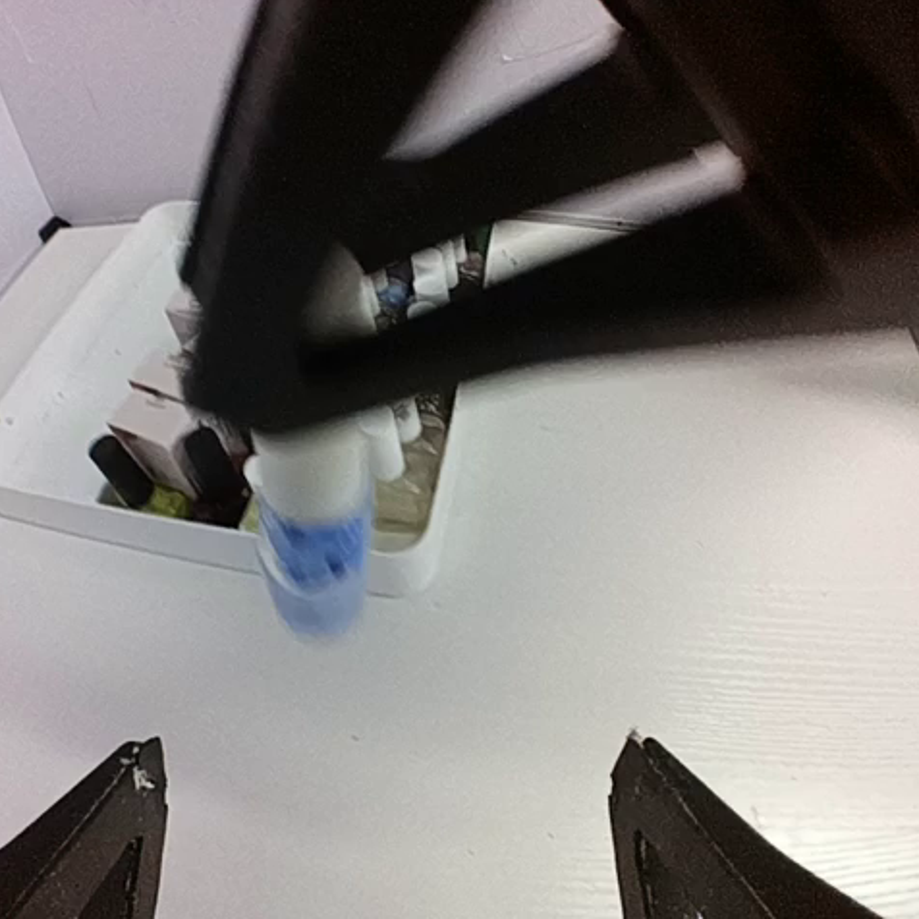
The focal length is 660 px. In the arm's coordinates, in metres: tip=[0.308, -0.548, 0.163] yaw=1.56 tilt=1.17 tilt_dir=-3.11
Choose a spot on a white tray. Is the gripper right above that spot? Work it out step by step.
White tray: at (29, 466)
Going straight down, the gripper lands at: (438, 864)
Error right in the picture ≈ -0.234 m
Error up in the picture ≈ 0.202 m
Picture right, in the arm's axes = (cos(yaw), sin(yaw)) = (cos(1.56), sin(1.56)) = (0.011, 1.000)
Picture up, in the arm's axes = (-sin(yaw), cos(yaw)) = (-1.000, 0.011)
Move = error right × picture right + error up × picture up = -0.234 × (0.011, 1.000) + 0.202 × (-1.000, 0.011) = (-0.205, -0.232) m
New position = tip + move = (0.308, -0.548) + (-0.205, -0.232) = (0.103, -0.780) m
Length of the move = √((-0.205)² + (-0.232)²) = 0.310 m
Lined up (within 0.02 m)? 0.310 ≥ 0.02, so no
